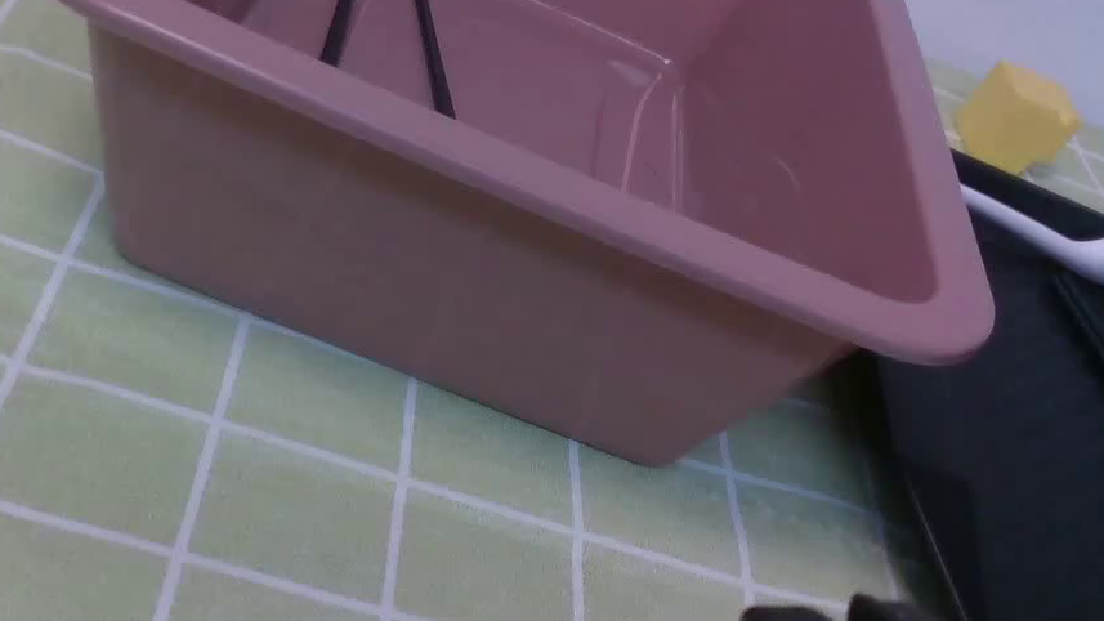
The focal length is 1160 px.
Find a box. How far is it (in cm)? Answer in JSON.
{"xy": [452, 258], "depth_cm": 26.1}
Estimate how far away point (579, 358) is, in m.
0.28
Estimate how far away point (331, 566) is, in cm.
25.9
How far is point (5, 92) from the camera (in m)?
0.33
